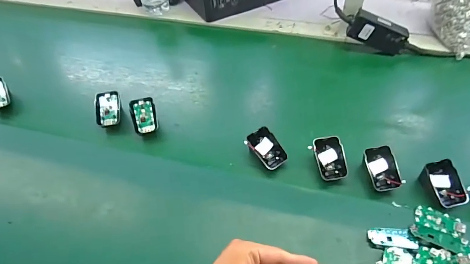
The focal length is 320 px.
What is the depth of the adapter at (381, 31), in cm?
64.9
